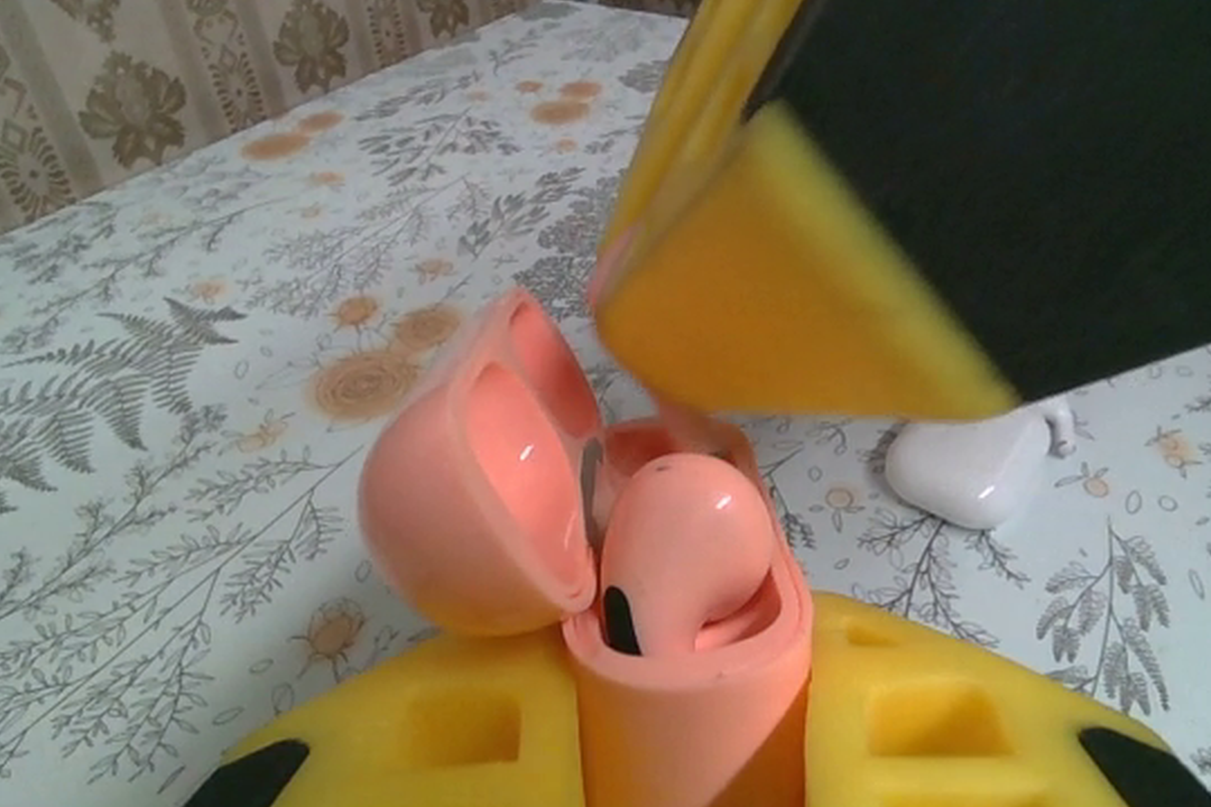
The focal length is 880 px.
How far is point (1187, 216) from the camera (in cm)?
6.7
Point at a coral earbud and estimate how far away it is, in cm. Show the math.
Location: (691, 539)
Opposite edges: (602, 554), (772, 554)
Apparent size = 772 - 602 = 170 px
Actual size ≈ 1.5 cm
Distance = focal length × actual size / apparent size = 880 × 1.5 / 170 = 7.8 cm
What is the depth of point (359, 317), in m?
0.397
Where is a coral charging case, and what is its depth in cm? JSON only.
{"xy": [492, 483], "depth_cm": 6.4}
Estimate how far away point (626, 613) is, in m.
0.071
